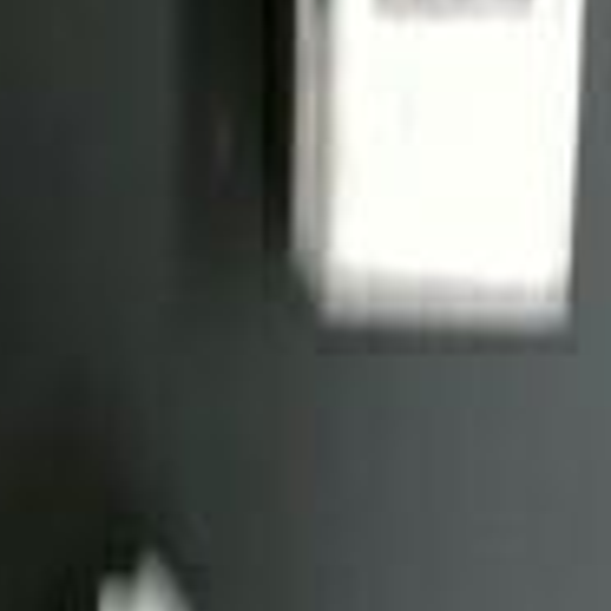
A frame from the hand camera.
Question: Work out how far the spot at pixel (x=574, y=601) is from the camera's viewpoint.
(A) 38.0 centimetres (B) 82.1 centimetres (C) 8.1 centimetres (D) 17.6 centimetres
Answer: (D)

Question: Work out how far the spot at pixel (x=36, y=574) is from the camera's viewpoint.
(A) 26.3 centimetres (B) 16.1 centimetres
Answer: (B)

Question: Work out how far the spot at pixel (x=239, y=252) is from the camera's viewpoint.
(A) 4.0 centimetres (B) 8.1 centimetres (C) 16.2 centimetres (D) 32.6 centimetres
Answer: (C)

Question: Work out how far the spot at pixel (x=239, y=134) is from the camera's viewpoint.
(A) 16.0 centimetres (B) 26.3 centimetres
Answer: (A)

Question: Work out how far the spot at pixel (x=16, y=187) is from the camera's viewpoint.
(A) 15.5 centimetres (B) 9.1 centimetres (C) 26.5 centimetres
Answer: (A)

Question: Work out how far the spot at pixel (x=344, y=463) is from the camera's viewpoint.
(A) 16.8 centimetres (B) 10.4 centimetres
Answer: (A)

